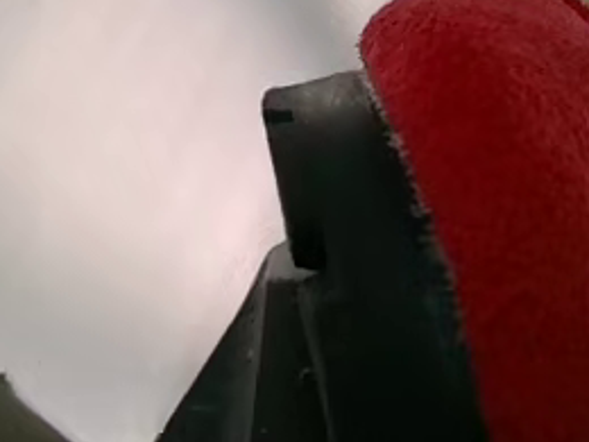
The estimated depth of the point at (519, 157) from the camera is 6.0 centimeters.
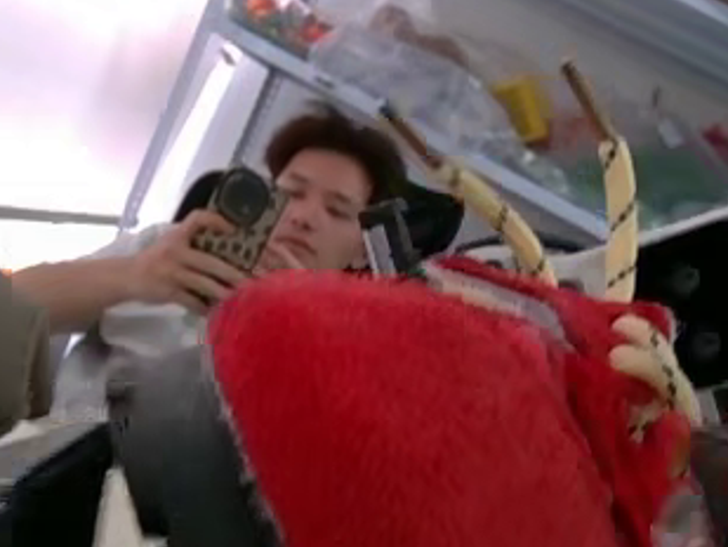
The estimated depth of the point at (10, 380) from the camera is 18.0 centimeters.
